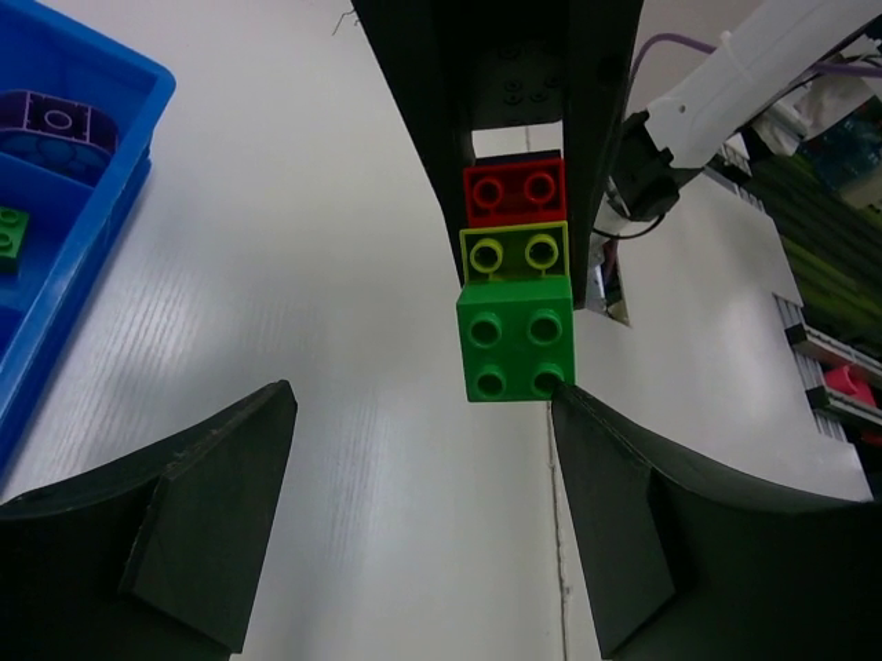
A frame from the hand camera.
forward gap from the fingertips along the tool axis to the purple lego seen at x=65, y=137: 21.8 centimeters
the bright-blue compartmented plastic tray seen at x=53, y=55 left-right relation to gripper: left
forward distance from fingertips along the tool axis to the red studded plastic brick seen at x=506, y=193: 6.5 centimeters
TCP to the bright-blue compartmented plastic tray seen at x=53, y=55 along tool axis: 24.9 centimeters
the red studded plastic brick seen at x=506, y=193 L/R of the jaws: right
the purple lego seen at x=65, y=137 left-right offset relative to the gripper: left: 22.2 centimeters
